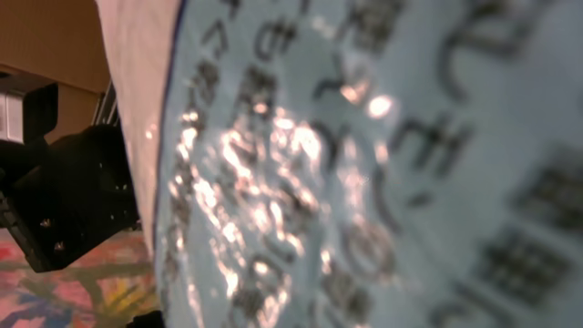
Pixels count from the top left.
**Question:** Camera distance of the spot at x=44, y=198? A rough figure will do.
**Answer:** Approximately 21 centimetres.

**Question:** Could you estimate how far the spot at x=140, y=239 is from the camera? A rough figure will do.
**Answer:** Approximately 107 centimetres.

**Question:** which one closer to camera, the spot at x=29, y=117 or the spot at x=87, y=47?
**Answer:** The spot at x=29, y=117.

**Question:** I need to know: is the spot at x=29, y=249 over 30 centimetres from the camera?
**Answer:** No.

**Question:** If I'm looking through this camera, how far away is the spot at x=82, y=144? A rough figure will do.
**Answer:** Approximately 26 centimetres.

